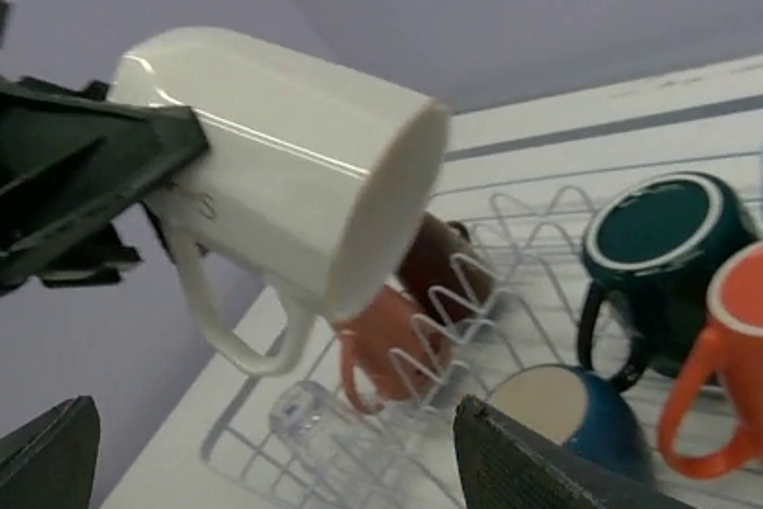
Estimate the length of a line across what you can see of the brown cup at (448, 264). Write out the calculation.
Actual span ≈ 6.3 cm
Edges: (412, 298), (471, 244)
Apparent span = √((471 - 412)² + (298 - 244)²) = 80 px
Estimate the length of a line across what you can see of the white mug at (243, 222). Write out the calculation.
Actual span ≈ 11.1 cm
Edges: (205, 336), (300, 52)
Apparent span = √((300 - 205)² + (336 - 52)²) = 299 px
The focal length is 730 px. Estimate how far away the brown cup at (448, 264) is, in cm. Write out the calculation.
Distance = focal length · actual span / apparent span = 730 · 6.3 / 80 = 57.5 cm
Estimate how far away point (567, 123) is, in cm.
70.4
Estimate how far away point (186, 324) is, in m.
0.923
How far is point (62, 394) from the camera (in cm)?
85.5
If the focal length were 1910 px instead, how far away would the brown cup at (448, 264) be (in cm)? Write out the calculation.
Distance = focal length · actual span / apparent span = 1910 · 6.3 / 80 = 150.4 cm
